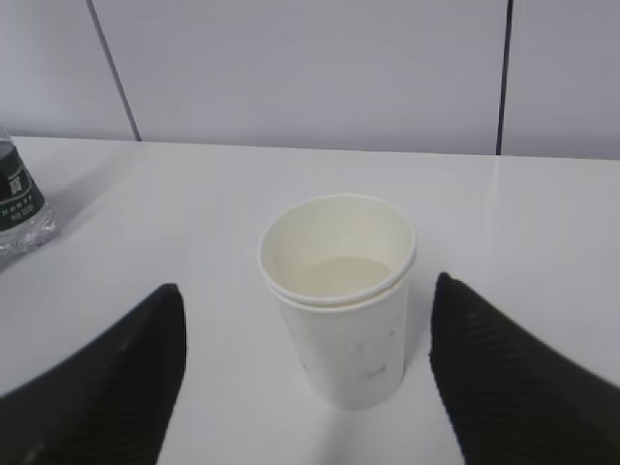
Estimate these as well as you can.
Operator: Which direction, right or left in the image, do you nudge the bottle at (26, 217) to move it nearer the cup?
Robot: right
Operator: If you numbered the bottle at (26, 217) and the cup from left to right, which would get number 1: the cup or the bottle at (26, 217)?
Robot: the bottle
Operator: Which wording, closer to or farther from, turns 'the cup is ___ the lens than the bottle at (26, 217)' into an incorrect statement?
Robot: farther from
